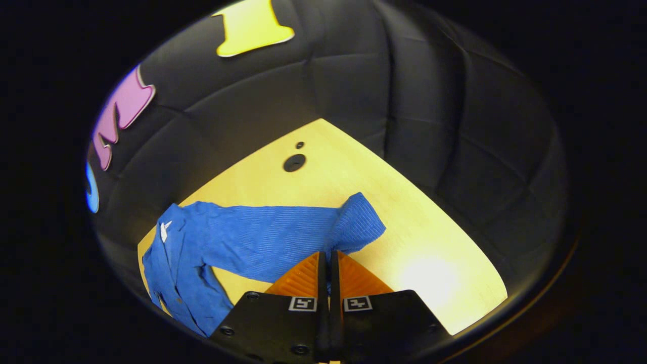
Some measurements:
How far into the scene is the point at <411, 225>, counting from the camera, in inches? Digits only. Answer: 7.4
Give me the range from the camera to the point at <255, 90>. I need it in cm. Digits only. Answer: 27.8
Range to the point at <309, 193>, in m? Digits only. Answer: 0.273
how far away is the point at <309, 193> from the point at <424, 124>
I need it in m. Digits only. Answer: 0.469
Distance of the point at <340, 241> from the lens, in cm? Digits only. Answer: 16.5
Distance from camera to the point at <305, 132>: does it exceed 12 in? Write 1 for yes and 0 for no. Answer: 1
